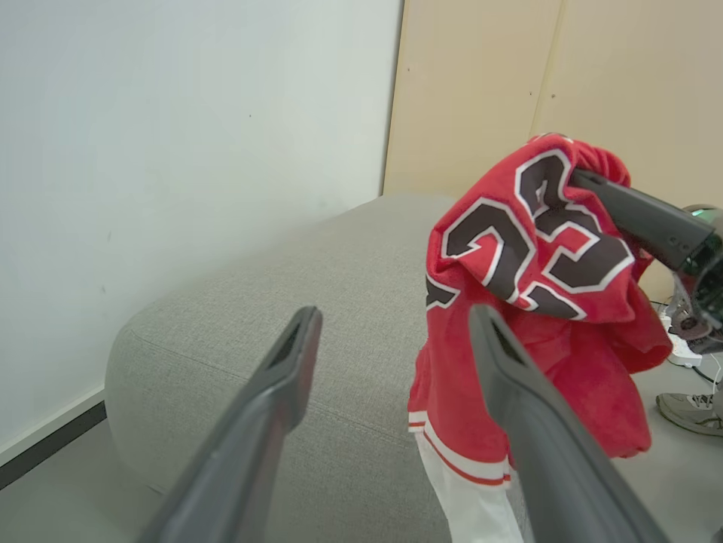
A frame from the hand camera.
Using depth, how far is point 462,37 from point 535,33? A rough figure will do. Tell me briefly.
Going straight from point 462,37 to point 535,33 covers 27 cm.
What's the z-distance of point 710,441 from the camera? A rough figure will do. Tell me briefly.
From the lens, point 710,441 is about 75 cm away.
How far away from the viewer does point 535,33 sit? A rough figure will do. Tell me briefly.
The estimated depth of point 535,33 from the camera is 129 cm.
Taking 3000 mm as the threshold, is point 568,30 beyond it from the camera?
No
